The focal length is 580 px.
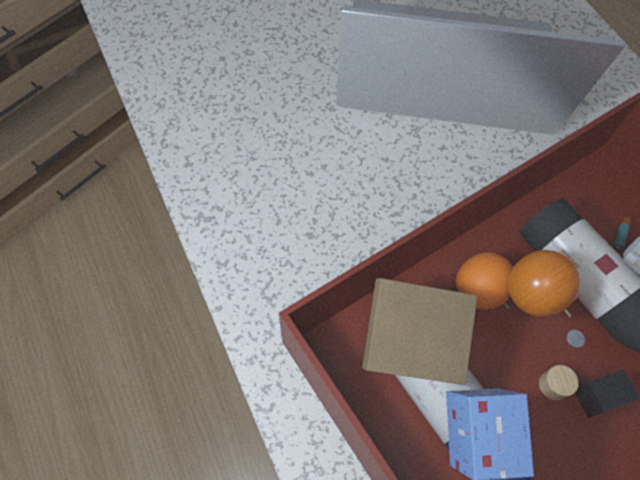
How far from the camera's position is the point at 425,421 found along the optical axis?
28.14 inches

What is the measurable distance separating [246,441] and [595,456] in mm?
908

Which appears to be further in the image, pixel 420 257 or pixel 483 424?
pixel 420 257

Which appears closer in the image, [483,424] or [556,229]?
[483,424]

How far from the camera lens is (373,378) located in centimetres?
73.7

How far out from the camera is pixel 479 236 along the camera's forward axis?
0.83 m

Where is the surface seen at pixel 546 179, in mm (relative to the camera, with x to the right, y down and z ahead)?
(340, -91, 863)

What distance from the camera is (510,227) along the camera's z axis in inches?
33.02

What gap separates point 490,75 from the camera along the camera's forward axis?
31.36 inches

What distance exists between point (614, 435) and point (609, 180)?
1.246 ft

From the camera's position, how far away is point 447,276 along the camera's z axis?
80.2 centimetres

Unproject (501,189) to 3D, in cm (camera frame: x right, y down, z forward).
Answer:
(23.9, -6.7, 75.9)

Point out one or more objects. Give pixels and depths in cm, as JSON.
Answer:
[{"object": "box", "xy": [420, 332], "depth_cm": 63.8}, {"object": "battery", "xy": [622, 233], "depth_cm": 82.3}]

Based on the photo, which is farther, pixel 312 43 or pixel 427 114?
pixel 312 43

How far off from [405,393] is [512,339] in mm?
164

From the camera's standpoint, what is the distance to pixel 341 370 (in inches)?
29.16

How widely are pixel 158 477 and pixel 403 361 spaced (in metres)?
0.98

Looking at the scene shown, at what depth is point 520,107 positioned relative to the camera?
2.815 feet
